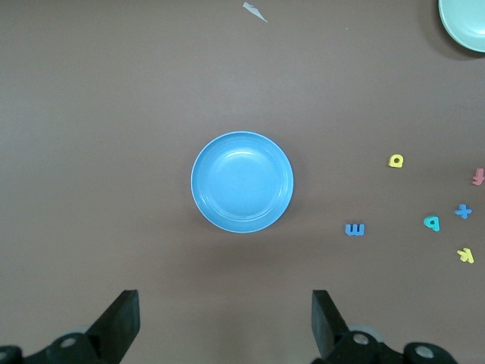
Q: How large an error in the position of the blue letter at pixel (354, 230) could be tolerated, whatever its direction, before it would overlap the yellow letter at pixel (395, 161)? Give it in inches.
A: 5.0
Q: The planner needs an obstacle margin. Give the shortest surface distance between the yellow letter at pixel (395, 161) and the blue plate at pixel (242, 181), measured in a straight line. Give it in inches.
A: 7.6
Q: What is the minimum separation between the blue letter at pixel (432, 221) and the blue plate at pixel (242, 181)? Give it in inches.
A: 11.0
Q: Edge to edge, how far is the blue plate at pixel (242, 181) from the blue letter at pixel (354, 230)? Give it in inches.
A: 5.2
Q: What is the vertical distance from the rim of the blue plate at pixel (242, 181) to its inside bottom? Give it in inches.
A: 0.8
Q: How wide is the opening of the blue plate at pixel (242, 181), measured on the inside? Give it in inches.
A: 7.3
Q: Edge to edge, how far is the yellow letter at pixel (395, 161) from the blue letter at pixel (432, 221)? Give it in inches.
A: 4.6
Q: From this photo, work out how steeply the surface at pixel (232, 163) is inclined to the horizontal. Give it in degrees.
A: 1
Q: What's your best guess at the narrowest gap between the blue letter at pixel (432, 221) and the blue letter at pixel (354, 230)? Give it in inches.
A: 4.7
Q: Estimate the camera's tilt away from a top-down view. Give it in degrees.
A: 8
